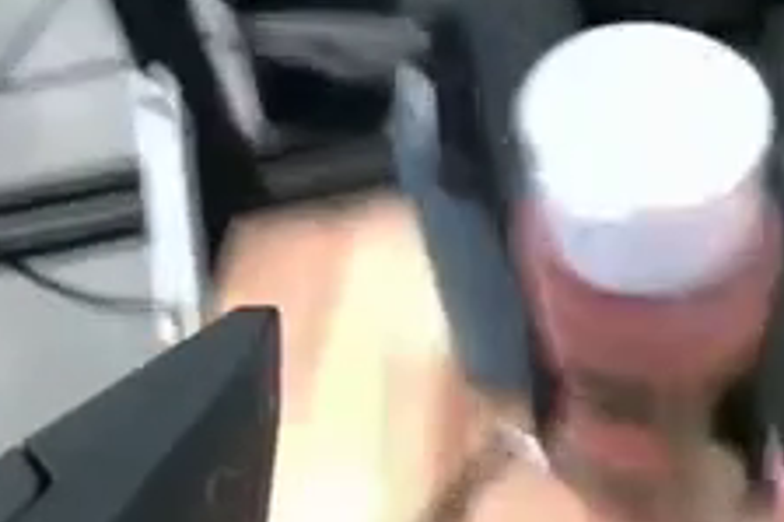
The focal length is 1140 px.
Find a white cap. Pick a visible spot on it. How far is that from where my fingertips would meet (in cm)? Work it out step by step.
Where the fingertips would meet: pixel (533, 355), depth ≈ 10.9 cm
White cap: pixel (645, 103), depth ≈ 13.3 cm
Ahead = object depth - fingertip depth = 13.3 - 10.9 = 2.4 cm
Right of the fingertips ≈ 1.6 cm
Down from the fingertips ≈ -2.5 cm
Distance = √(ahead² + right² + down²) = √(2.4² + 1.6² + (-2.5)²) = 3.8 cm
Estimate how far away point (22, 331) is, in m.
2.137
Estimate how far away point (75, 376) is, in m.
1.975
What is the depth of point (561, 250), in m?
0.136
